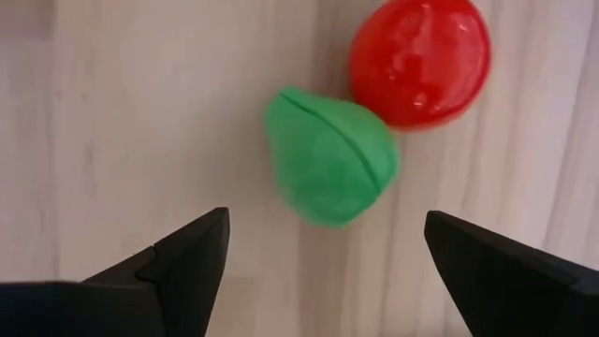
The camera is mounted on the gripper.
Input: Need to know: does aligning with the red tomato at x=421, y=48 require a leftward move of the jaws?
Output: no
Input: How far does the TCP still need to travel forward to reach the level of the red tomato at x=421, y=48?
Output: I'd say 0.026 m.
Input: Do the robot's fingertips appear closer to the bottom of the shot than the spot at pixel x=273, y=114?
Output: Yes.
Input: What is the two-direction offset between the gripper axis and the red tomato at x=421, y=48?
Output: You'd move 0.035 m to the right and 0.059 m up.
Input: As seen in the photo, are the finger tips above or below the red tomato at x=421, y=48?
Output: In the photo, the finger tips are below the red tomato at x=421, y=48.
